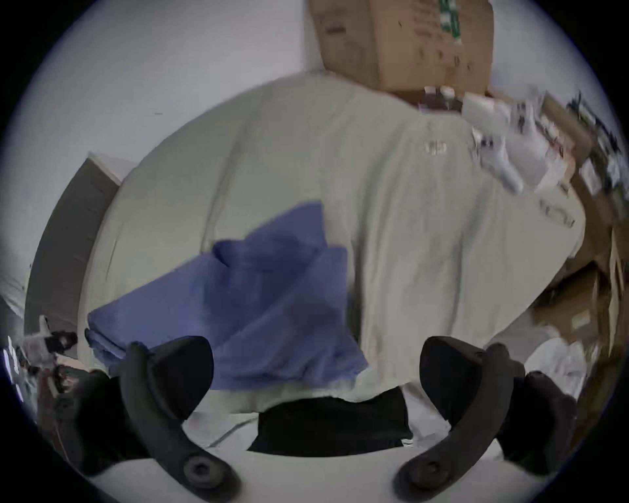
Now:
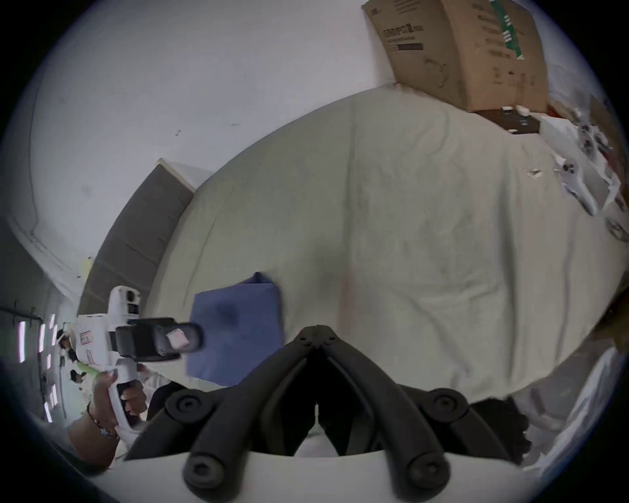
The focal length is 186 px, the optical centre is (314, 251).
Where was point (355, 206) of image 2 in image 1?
[222, 193]
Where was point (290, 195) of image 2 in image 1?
[179, 186]
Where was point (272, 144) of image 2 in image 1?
[186, 133]
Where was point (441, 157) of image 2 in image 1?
[320, 136]
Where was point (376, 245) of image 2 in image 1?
[227, 230]
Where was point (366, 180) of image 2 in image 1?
[239, 166]
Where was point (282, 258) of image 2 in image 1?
[162, 248]
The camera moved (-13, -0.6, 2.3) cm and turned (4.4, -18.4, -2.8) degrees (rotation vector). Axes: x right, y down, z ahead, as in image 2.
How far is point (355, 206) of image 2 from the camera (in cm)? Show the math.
In image 1: (222, 193)
Lens distortion: too large to triangulate
Depth by eye ≈ 31.7 cm
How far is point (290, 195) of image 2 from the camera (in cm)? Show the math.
In image 1: (179, 186)
Lens distortion: too large to triangulate
Depth by eye ≈ 43.1 cm
